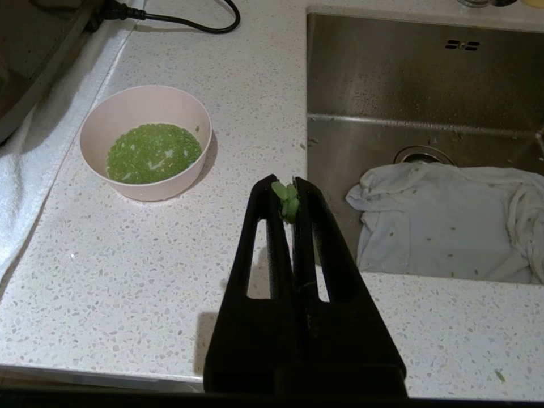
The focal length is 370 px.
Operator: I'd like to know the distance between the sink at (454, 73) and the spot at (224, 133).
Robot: About 16.1 inches.
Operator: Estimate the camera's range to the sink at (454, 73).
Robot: Looks like 22.9 inches.
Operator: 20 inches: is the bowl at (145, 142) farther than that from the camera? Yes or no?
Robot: No
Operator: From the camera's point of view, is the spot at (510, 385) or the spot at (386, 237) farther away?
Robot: I think the spot at (386, 237).
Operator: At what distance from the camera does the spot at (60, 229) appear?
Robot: Roughly 12.4 inches.
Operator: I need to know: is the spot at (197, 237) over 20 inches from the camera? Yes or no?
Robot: No
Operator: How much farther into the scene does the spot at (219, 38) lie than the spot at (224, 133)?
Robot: Approximately 2.8 inches.
